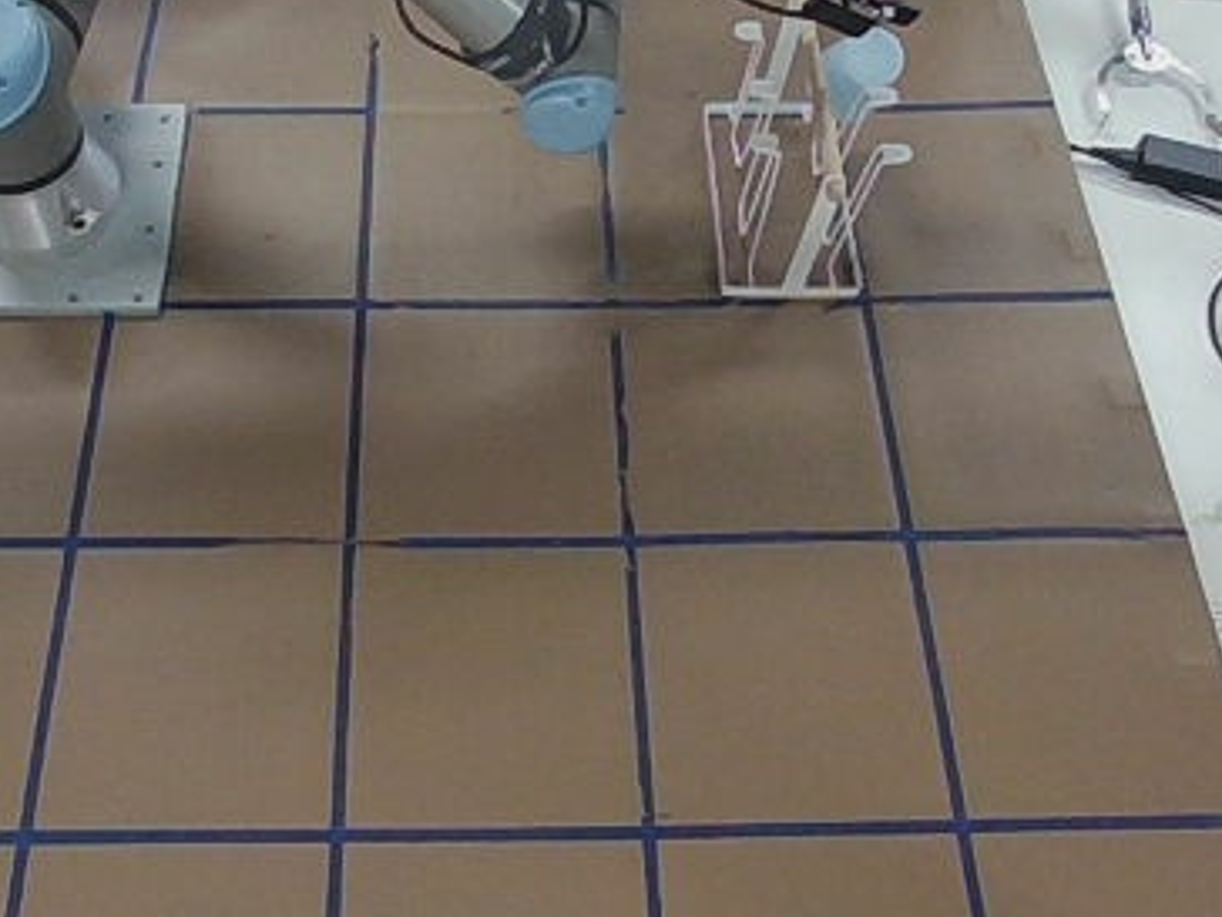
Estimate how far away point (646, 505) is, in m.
1.080
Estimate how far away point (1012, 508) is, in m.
1.070
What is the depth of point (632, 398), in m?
1.132
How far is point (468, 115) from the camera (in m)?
1.297
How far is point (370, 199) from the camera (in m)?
1.243
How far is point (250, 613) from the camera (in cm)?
103.3
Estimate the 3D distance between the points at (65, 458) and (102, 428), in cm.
4.1
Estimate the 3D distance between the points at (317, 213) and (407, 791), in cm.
56.4
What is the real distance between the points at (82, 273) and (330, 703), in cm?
48.2
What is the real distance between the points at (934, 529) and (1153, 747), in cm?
22.9
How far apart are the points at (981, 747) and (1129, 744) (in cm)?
11.6
